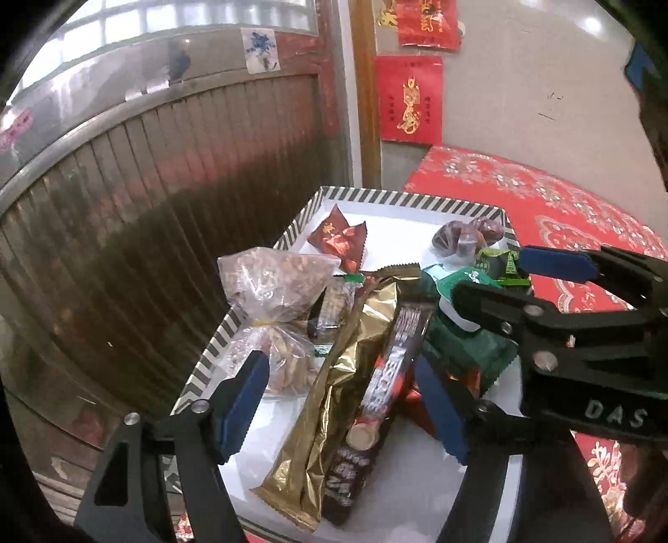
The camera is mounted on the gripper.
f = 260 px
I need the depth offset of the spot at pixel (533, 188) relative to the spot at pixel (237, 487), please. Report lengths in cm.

26.6 centimetres

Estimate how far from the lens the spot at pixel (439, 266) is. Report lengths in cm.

20.6 centimetres

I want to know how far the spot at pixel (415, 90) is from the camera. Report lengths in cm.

49.3 centimetres

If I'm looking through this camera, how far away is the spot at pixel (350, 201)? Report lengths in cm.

29.9 centimetres

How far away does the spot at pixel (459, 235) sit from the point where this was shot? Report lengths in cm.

20.0 centimetres

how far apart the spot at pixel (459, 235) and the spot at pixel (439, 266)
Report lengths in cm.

3.3 centimetres

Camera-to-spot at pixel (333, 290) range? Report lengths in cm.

19.4 centimetres

